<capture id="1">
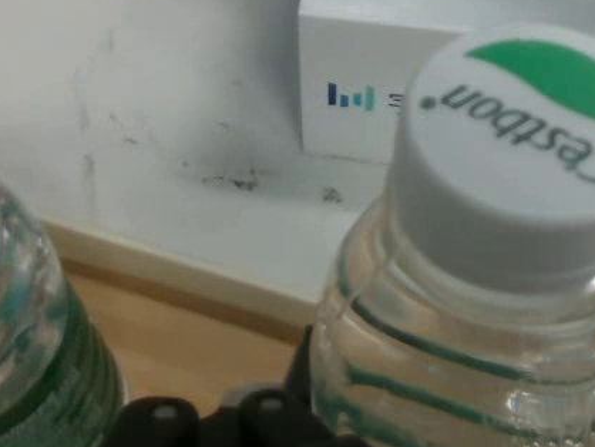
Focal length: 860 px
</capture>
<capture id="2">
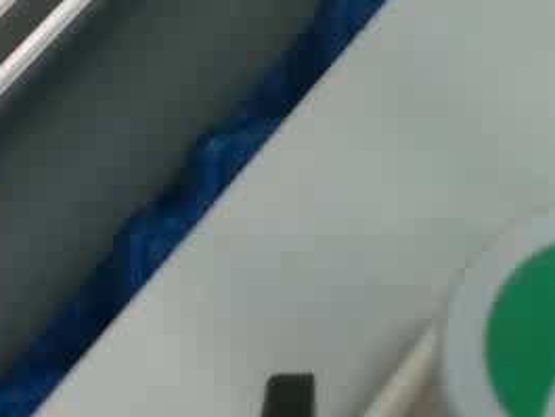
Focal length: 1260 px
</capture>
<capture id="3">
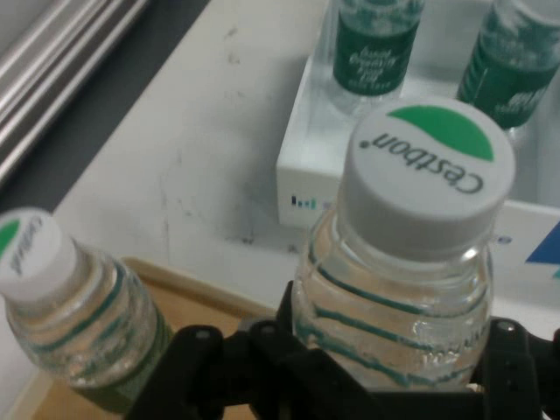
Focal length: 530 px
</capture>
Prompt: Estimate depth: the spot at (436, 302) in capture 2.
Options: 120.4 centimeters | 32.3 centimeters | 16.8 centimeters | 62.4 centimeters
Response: 32.3 centimeters

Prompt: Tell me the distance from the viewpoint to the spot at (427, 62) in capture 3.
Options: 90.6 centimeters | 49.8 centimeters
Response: 49.8 centimeters

